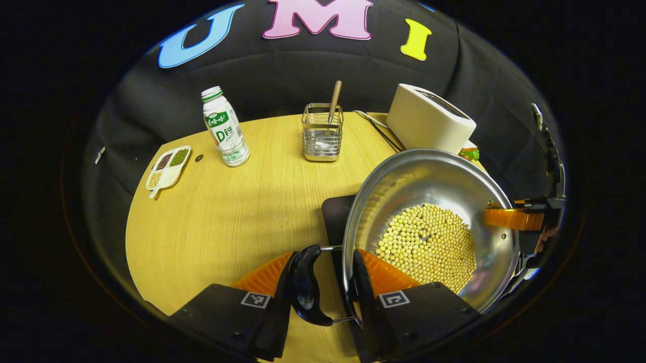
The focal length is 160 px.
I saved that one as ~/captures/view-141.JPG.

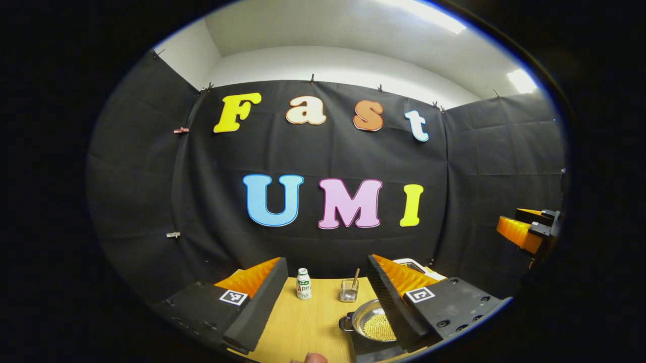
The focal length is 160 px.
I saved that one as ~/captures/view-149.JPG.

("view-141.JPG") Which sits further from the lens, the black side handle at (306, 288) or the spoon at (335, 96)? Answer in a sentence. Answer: Ranking the spoon at (335, 96) and the black side handle at (306, 288) by depth, the farther comes out as the spoon.
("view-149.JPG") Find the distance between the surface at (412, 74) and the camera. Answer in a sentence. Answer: The estimated depth of the surface at (412, 74) from the camera is 105.4 centimetres.
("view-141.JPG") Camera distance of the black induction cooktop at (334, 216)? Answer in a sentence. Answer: From the look of it, the black induction cooktop at (334, 216) is 19.6 centimetres from the camera.
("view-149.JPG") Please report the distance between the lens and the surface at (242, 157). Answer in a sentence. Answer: Relative to the camera, the surface at (242, 157) sits at a depth of 79.3 centimetres.
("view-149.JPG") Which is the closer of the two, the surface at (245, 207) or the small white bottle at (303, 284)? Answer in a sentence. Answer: When the surface at (245, 207) and the small white bottle at (303, 284) are compared by distance to the camera, the closer is the small white bottle at (303, 284).
